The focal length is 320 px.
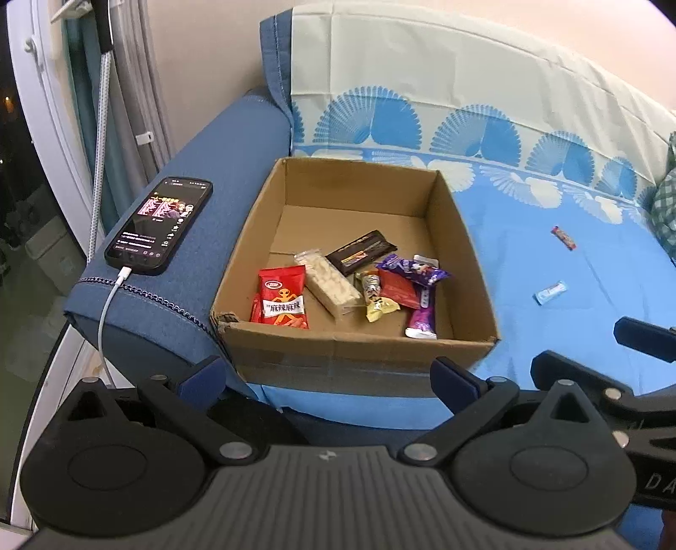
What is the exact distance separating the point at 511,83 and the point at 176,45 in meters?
1.003

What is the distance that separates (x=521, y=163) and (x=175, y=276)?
2.942 ft

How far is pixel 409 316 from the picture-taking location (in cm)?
41.1

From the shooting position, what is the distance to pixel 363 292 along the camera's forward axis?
0.439 meters

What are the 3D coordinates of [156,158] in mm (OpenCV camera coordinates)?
(-577, -412, 873)

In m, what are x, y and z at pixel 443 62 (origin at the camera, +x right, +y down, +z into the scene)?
(0.280, -0.545, 0.600)

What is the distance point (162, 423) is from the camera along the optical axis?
7.2 cm

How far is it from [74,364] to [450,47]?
4.880 feet

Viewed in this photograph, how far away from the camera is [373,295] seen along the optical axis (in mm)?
390

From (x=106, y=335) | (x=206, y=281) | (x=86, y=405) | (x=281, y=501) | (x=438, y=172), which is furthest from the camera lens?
(x=438, y=172)

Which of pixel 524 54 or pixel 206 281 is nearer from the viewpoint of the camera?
pixel 206 281

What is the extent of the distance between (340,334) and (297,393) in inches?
5.16

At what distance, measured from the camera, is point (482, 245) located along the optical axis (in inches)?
22.31

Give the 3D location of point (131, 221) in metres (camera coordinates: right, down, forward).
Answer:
(-0.229, -0.071, 0.305)

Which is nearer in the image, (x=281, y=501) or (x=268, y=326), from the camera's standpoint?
(x=281, y=501)

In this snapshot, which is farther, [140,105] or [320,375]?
[140,105]

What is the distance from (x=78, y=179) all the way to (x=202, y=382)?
1.090 meters

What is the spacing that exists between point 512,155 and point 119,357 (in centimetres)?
97.0

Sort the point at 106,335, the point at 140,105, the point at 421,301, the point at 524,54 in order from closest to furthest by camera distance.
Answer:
the point at 106,335 → the point at 421,301 → the point at 524,54 → the point at 140,105

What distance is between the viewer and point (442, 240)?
469 millimetres

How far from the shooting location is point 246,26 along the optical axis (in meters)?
0.672

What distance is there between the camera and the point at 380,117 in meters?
0.700

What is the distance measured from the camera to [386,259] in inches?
18.74
